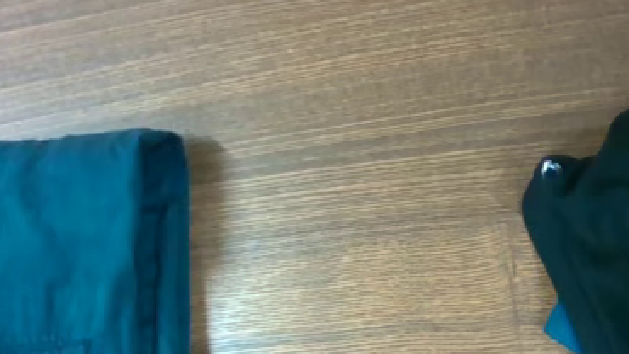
Q1. distance from camera to the point at <437, 121>, in cm?
A1. Around 31.7 cm.

Q2. distance from camera to the point at <133, 312>, in cm?
A2. Around 30.0 cm.

Q3. distance from camera to the point at <345, 165>, in cm?
A3. Around 32.4 cm.

